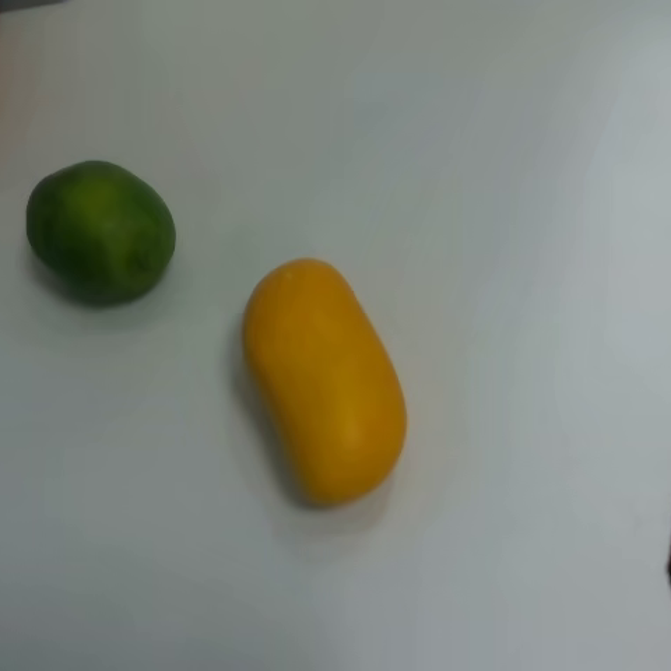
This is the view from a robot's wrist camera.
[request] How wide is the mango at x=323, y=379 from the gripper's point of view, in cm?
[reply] 4.9 cm
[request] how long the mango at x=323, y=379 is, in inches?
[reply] 3.4 in
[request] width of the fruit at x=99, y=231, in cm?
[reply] 5.4 cm
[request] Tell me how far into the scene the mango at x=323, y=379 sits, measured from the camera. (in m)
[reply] 0.288 m
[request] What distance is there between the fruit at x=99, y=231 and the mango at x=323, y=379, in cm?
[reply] 9.8 cm
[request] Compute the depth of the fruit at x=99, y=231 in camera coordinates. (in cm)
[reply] 30.6 cm
